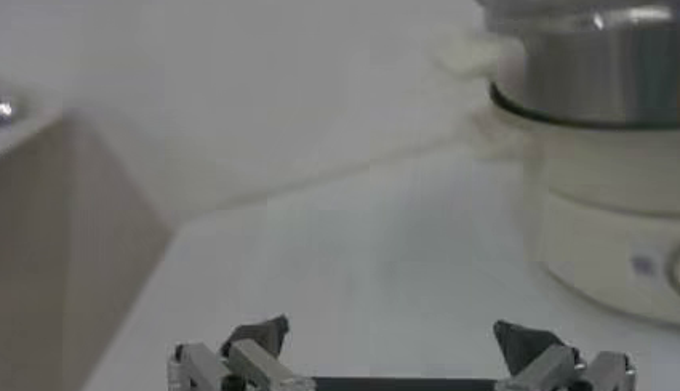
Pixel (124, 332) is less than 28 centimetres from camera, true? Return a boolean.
False
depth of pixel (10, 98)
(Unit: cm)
66.4
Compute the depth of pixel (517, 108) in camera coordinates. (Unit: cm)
34.8
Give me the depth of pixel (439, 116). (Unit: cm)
69.7
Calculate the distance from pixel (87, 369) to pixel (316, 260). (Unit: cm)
57.3
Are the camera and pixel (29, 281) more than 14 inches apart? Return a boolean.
True
